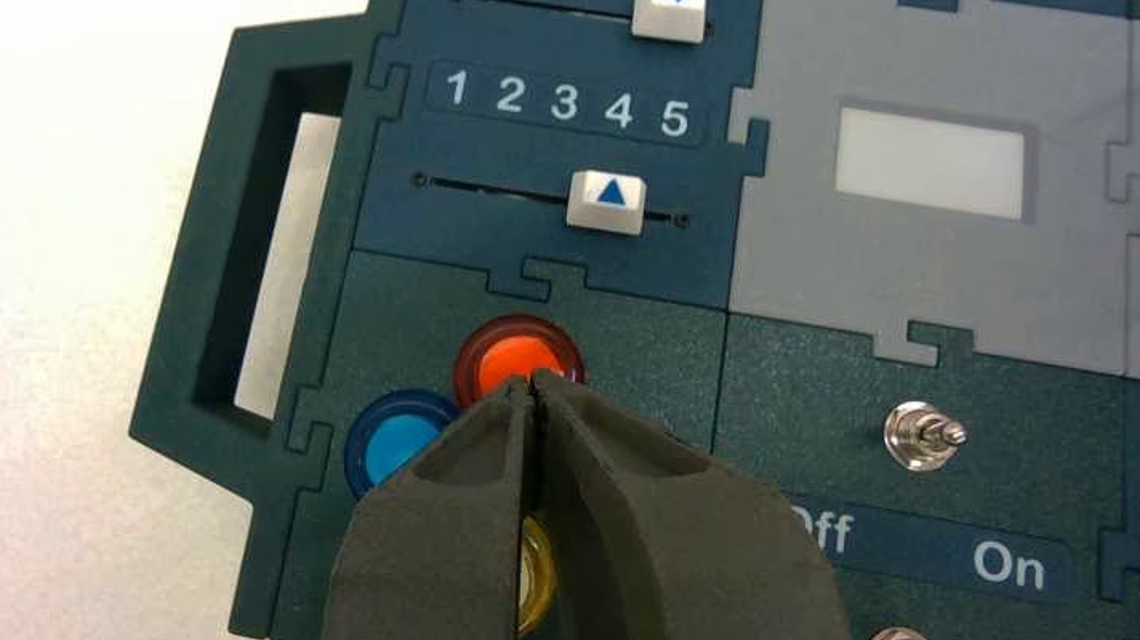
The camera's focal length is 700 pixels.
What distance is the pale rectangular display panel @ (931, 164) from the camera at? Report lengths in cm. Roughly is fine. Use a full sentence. Measured from the camera, the pale rectangular display panel @ (931, 164) is 19 cm away.
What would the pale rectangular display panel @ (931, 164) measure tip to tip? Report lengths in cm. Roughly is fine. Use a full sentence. The length of the pale rectangular display panel @ (931, 164) is about 5 cm.
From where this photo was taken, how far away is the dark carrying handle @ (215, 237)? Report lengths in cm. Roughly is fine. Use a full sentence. Along the camera's viewing axis, the dark carrying handle @ (215, 237) is 19 cm out.
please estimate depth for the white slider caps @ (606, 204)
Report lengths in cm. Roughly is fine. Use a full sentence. The range from the camera to the white slider caps @ (606, 204) is 17 cm.
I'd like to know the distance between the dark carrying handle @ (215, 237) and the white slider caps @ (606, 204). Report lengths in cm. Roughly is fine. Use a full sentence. The dark carrying handle @ (215, 237) and the white slider caps @ (606, 204) sit about 10 cm from each other.
